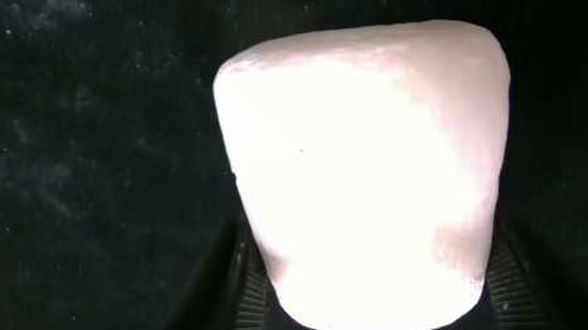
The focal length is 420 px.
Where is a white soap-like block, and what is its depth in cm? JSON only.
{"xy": [363, 109], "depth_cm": 8.3}
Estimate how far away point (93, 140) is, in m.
0.107
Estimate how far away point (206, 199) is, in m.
0.120
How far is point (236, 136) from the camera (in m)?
0.090
